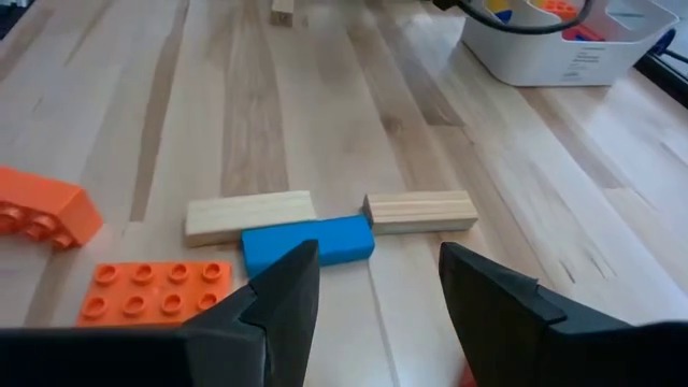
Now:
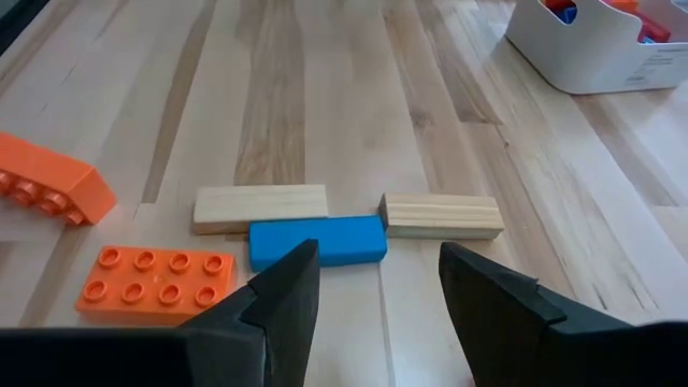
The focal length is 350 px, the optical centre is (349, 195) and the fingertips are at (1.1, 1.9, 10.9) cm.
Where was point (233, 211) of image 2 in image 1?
[225, 220]
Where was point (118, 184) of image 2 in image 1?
[103, 204]
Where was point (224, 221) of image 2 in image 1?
[217, 231]
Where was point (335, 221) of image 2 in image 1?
[324, 223]
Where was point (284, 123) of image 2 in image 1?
[263, 136]
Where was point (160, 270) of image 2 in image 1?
[160, 281]
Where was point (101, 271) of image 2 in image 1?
[99, 288]
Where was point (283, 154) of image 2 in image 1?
[265, 164]
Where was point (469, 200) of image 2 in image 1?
[444, 195]
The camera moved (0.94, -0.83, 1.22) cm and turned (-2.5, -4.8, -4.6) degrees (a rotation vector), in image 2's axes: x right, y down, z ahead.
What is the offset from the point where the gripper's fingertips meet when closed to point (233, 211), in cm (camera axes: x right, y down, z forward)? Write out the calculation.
Match in image 1: (225, 220)
Lens distortion: small
Without the rotation = (225, 220) rotated by (2.5, 4.8, 4.6) degrees = (256, 196)
Parallax in x = 256 - 233 = 23 px
Pixels from centre = 256 - 349 = -93 px
Depth = (focal length * move right - pixels from centre * move ahead) / parallax = (350 * 0.94 - (-93) * 1.22) / 23 = (329 - (-113.46)) / 23 = 442.46 / 23 = 19.2 cm
Right of the camera = (x - centre x) * depth / focal length = (233 - 349) * 19.2 / 350 = -6.4 cm
Down from the camera = (y - centre y) * depth / focal length = (211 - 195) * 19.2 / 350 = 0.9 cm
From the fingertips = (right, down, depth) - fingertips = (-6.4, 0.9, 19.2) - (1.1, 1.9, 10.9) = (-7.5, -1.0, 8.3) cm
Between the fingers? no
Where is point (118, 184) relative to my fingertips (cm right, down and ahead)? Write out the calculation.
Match in image 1: (103, 204)
Lens distortion: small
Without the rotation = (103, 204) rotated by (2.5, 4.8, 4.6) degrees = (145, 171)
Parallax in x = 145 - 118 = 27 px
Pixels from centre = 145 - 349 = -204 px
Depth = (focal length * move right - pixels from centre * move ahead) / parallax = (350 * 0.94 - (-204) * 1.22) / 27 = (329 - (-248.88)) / 27 = 577.88 / 27 = 21.4 cm
Right of the camera: about -14.3 cm
Down from the camera: about -0.7 cm
From the fingertips = (right, down, depth) - fingertips = (-14.3, -0.7, 21.4) - (1.1, 1.9, 10.9) = (-15.4, -2.6, 10.5) cm
Between the fingers? no
